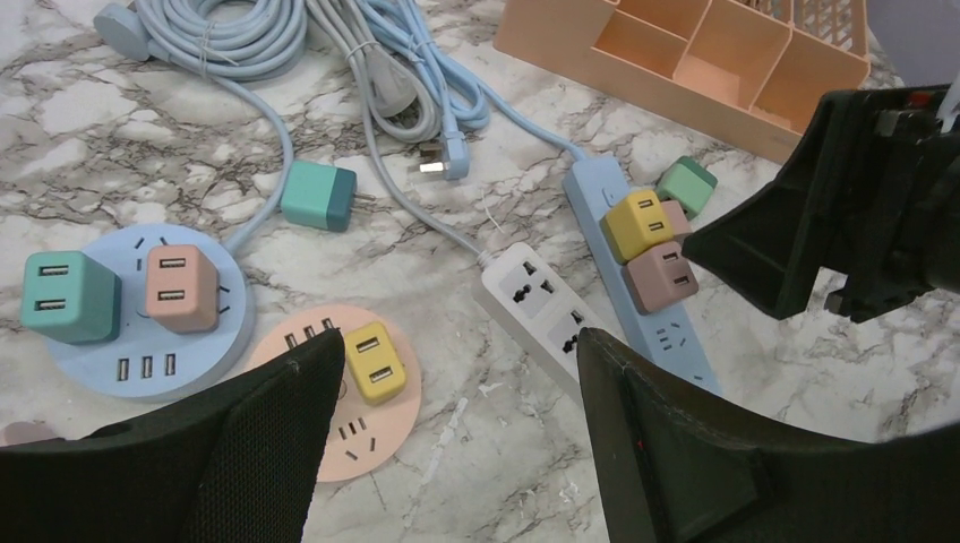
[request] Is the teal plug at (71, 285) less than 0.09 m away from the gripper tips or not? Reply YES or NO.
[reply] NO
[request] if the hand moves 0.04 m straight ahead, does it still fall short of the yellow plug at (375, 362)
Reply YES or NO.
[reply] YES
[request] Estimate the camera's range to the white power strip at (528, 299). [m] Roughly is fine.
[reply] 0.35
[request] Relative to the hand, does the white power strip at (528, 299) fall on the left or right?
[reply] right
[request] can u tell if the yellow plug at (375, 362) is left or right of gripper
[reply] left
